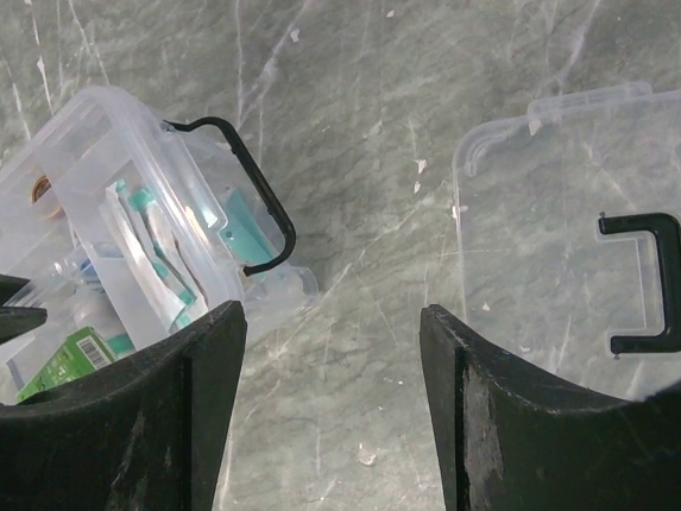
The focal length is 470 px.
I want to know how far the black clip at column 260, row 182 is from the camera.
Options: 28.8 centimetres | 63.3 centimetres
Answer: 28.8 centimetres
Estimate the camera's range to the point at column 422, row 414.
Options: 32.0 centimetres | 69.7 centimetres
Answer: 32.0 centimetres
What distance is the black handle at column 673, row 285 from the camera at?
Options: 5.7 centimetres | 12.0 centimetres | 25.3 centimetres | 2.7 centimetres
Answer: 25.3 centimetres
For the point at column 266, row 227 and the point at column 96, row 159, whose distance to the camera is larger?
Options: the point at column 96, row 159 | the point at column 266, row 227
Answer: the point at column 266, row 227
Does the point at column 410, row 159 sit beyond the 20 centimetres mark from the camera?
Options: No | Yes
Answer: Yes
